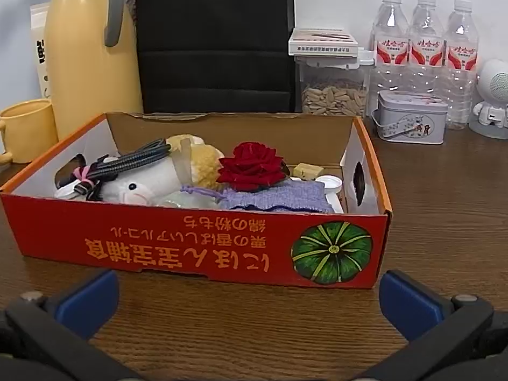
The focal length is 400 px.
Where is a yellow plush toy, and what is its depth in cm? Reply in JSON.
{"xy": [206, 156], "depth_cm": 37.2}
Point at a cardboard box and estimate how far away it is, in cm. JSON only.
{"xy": [227, 246], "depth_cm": 29.3}
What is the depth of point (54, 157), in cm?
39.1
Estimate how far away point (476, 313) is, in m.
0.077
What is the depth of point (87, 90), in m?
0.511
